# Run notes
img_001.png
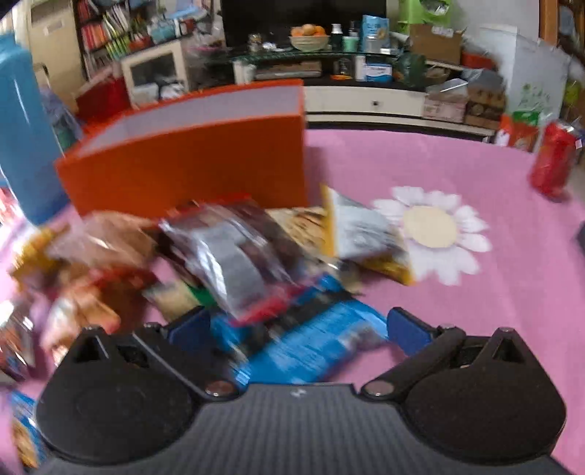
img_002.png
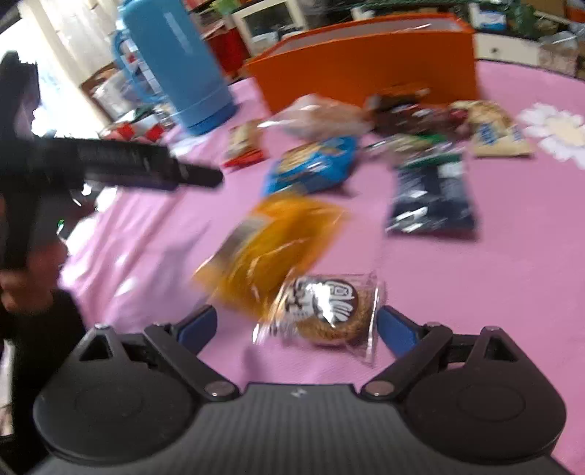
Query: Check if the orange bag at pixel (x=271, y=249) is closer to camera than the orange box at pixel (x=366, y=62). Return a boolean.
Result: True
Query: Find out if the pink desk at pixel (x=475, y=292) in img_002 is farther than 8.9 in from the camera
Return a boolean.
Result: False
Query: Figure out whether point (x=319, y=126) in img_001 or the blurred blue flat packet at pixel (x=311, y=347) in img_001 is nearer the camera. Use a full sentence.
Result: The blurred blue flat packet at pixel (x=311, y=347) in img_001 is closest.
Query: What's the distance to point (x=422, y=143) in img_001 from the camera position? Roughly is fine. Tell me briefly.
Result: The camera is 15 in from point (x=422, y=143) in img_001.
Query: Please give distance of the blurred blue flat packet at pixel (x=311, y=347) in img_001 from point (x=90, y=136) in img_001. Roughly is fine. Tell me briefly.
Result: I get 14 in.
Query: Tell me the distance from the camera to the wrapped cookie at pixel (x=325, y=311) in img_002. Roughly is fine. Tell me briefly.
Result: Somewhere near 5 in.
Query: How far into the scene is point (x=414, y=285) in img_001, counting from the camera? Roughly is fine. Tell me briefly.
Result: The camera is 8 in from point (x=414, y=285) in img_001.
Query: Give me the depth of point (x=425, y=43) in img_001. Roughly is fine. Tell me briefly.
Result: It's 43 in away.
